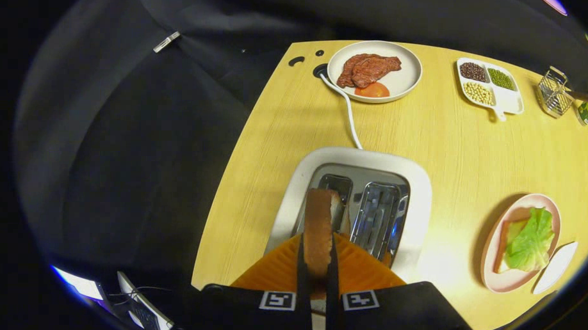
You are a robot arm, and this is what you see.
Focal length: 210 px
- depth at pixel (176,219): 626 millimetres
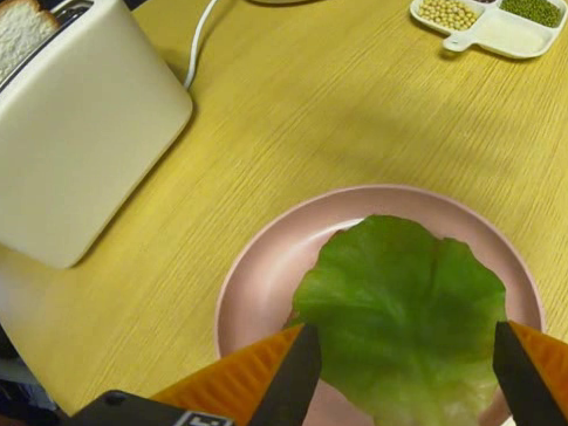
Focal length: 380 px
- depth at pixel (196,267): 296 millimetres
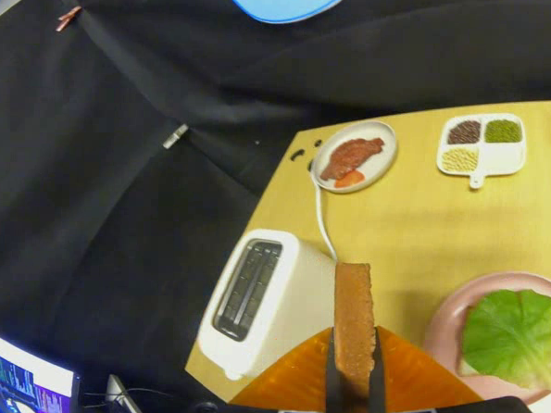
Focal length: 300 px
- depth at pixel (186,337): 904 millimetres
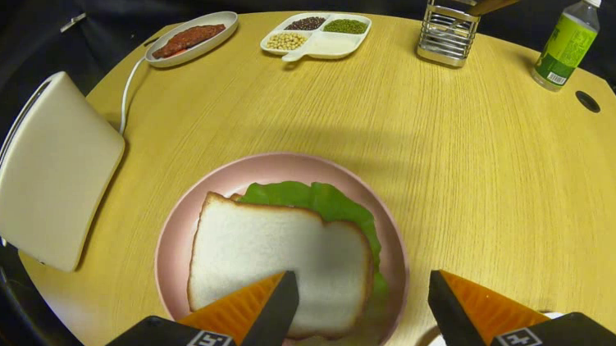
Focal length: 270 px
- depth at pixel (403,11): 448 millimetres
